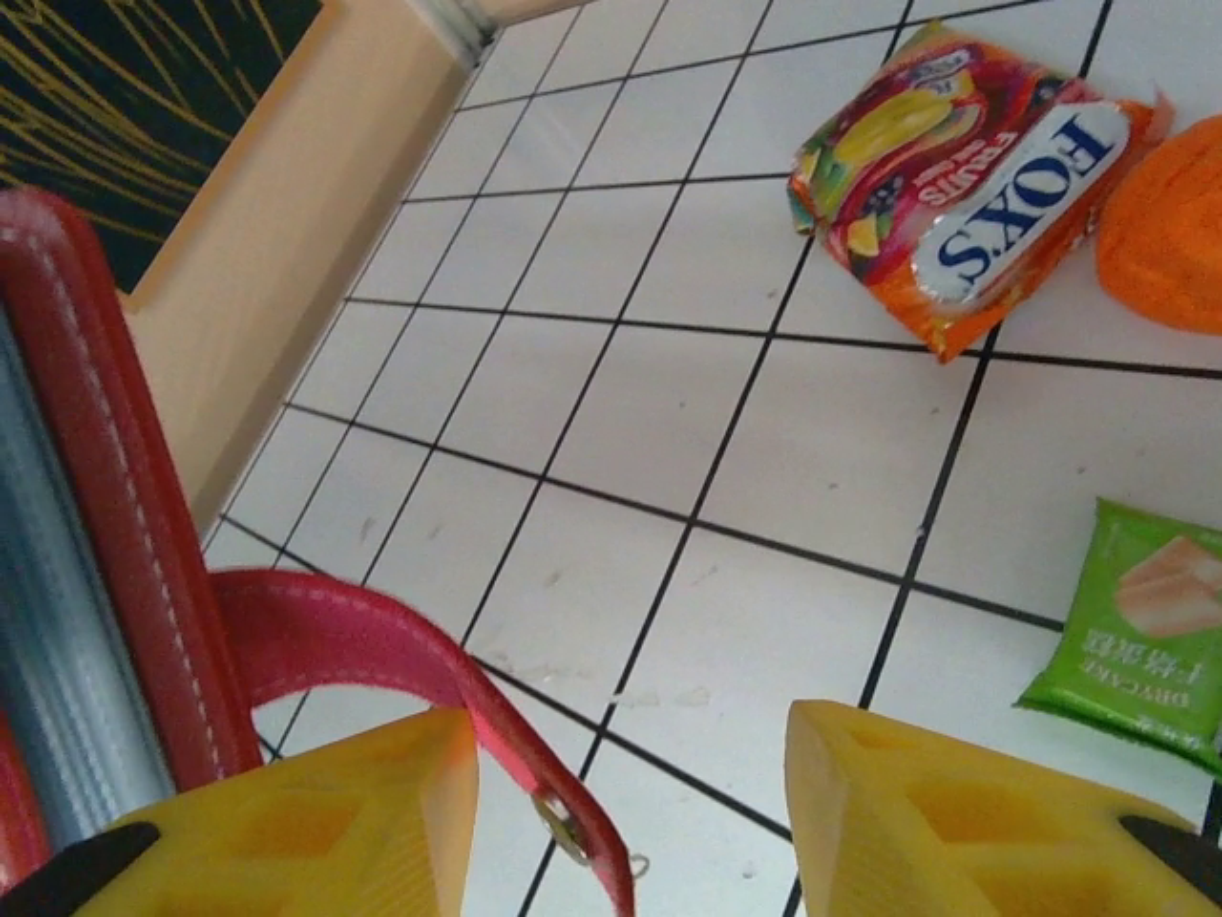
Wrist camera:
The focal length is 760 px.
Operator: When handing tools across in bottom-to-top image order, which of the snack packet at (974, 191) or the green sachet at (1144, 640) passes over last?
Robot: the snack packet
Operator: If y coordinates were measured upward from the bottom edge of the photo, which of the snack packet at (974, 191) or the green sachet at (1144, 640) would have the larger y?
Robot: the snack packet
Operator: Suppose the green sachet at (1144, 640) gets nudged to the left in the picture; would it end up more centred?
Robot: yes
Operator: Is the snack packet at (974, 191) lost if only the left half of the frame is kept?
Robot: yes
